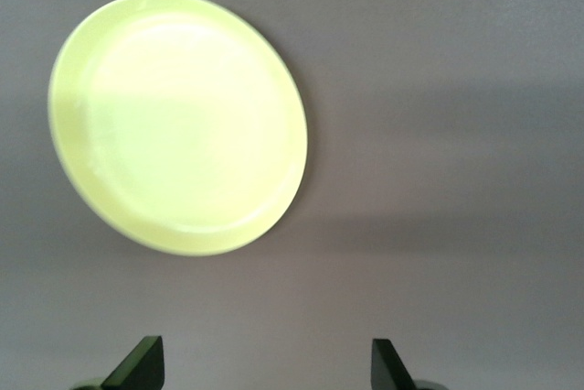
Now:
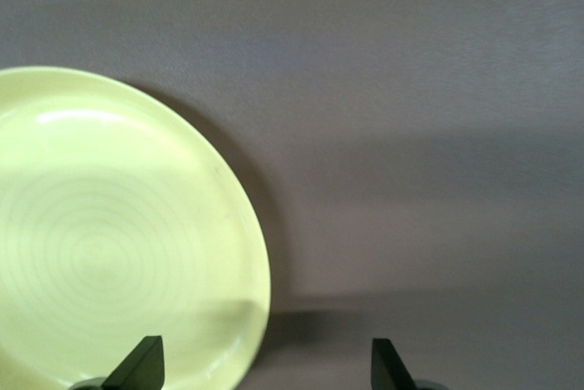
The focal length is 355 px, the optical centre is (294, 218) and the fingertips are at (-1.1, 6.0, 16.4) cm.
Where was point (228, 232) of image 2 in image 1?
[282, 129]
